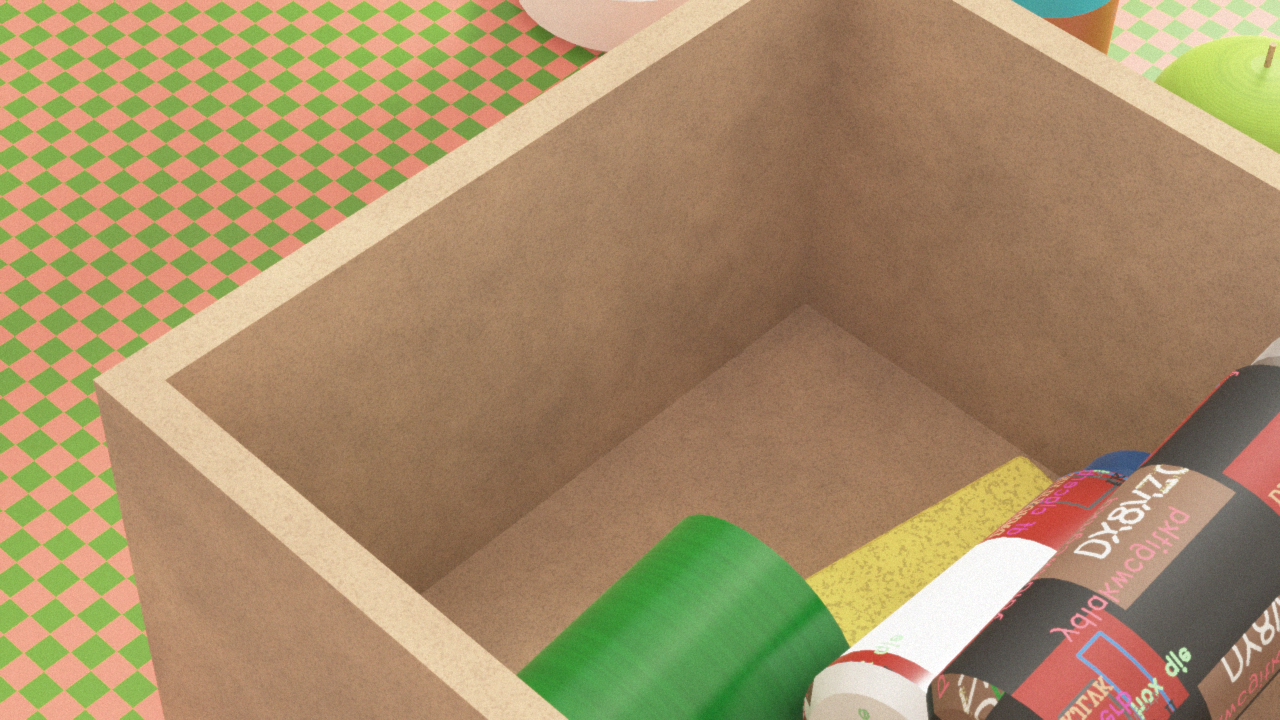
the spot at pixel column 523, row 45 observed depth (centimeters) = 98.4
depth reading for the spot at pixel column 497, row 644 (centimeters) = 77.1
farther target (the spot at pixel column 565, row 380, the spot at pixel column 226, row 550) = spot at pixel column 565, row 380
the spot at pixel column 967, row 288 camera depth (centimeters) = 80.8
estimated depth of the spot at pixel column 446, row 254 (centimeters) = 68.7
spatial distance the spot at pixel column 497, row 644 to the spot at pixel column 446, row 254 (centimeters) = 14.9
